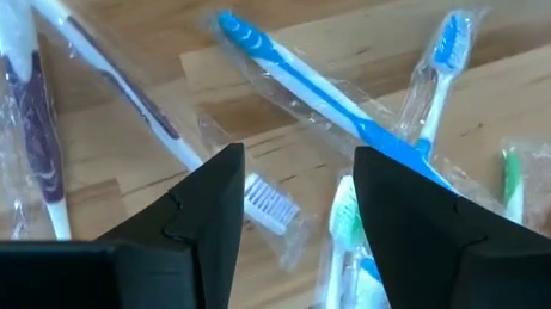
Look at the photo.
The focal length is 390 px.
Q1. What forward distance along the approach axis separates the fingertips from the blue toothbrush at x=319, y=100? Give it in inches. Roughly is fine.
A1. 3 inches

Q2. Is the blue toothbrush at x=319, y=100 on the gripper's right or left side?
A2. Right

